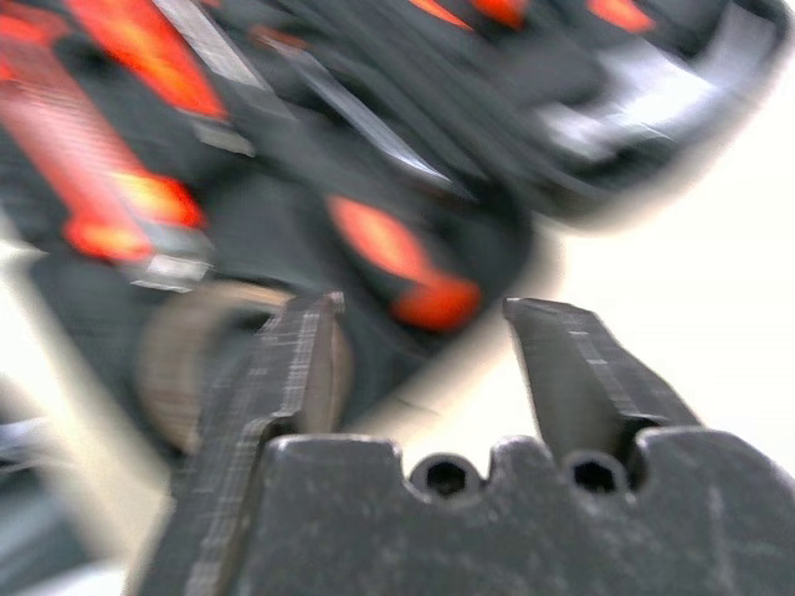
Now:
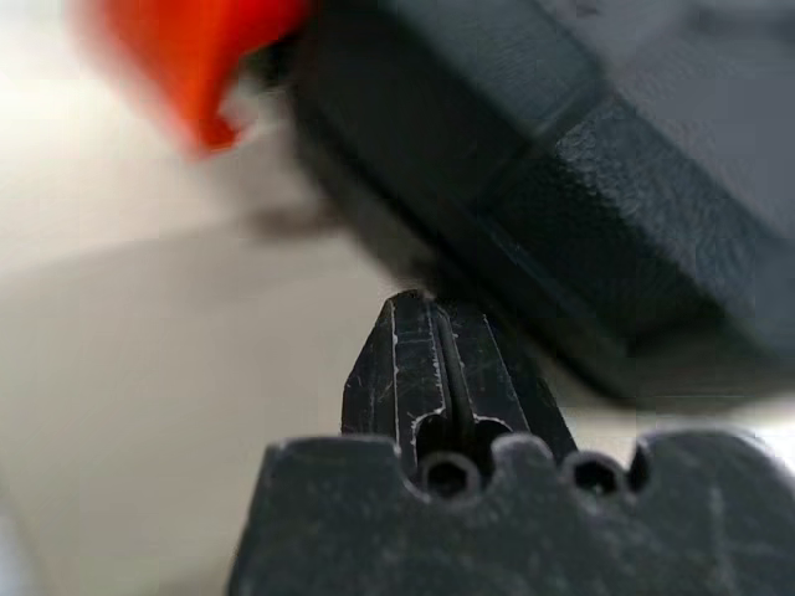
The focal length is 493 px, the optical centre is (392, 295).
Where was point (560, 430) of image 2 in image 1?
on the gripper
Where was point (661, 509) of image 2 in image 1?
on the gripper
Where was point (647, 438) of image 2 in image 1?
on the gripper
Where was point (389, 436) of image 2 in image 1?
on the gripper
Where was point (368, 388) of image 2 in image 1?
on the gripper
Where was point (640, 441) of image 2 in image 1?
on the gripper
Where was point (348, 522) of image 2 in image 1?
on the gripper
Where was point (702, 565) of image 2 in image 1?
on the gripper
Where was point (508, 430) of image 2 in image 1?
on the gripper
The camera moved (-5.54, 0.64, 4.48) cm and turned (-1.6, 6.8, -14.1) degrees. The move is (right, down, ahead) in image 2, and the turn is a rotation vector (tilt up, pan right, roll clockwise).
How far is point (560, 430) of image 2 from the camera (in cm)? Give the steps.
In image 1: it moves with the camera, so can't triangulate
Depth by eye: about 6.0 cm
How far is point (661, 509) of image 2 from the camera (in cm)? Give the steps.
In image 1: it moves with the camera, so can't triangulate
Depth by eye: about 4.7 cm
